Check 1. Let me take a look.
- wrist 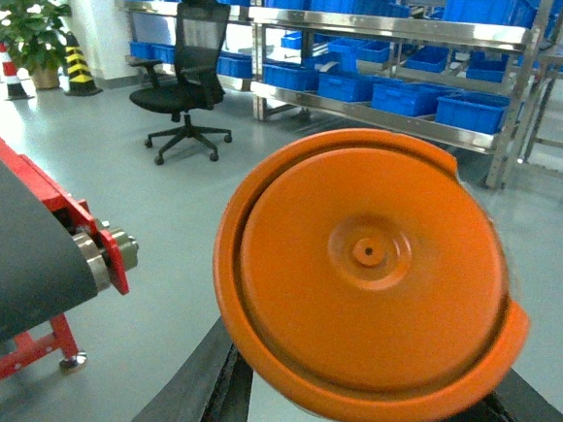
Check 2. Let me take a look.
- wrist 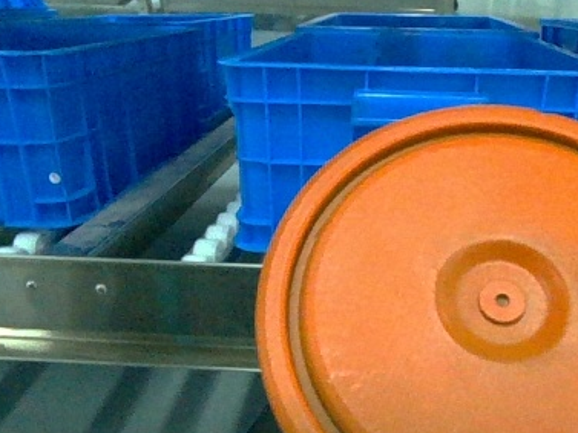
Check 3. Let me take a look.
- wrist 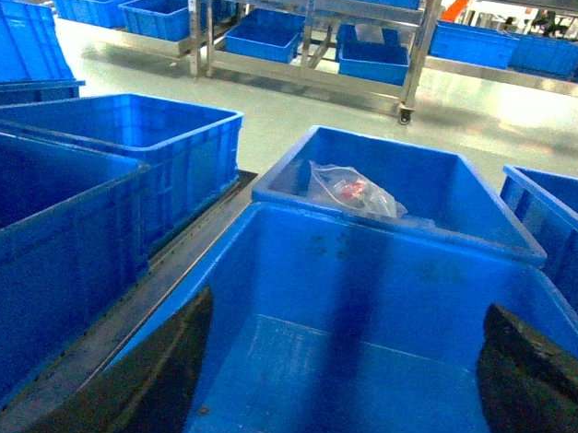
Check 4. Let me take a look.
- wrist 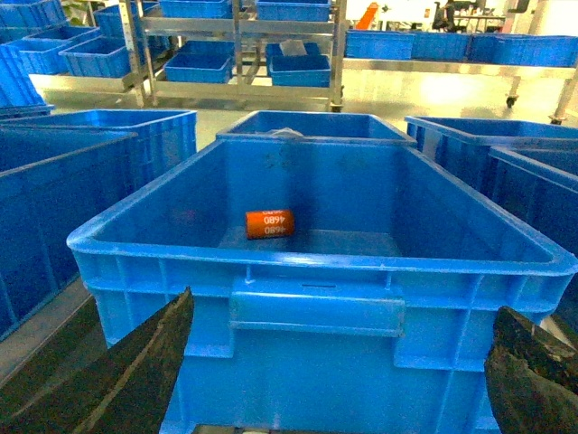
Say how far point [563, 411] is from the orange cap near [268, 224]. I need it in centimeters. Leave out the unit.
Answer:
53.9
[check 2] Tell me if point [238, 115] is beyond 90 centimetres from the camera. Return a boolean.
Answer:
false
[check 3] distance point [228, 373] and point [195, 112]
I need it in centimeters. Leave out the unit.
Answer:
69.9
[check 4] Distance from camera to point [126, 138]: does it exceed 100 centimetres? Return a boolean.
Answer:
false
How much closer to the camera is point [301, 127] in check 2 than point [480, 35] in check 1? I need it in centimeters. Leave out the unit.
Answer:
146.7
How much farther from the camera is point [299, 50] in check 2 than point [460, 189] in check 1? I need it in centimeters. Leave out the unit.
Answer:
74.1
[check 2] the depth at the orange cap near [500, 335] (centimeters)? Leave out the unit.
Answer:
6.1
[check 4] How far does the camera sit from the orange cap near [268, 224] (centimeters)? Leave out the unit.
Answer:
59.7
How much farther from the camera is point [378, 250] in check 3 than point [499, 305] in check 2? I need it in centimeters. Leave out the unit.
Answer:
35.9
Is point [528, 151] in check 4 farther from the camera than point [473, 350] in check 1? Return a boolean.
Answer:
true
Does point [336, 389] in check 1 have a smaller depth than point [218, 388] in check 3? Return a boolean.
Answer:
true
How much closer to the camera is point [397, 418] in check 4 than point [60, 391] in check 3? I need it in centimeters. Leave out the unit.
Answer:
8.9
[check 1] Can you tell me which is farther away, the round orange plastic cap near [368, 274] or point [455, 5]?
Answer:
point [455, 5]
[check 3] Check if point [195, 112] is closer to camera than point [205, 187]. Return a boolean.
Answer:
false
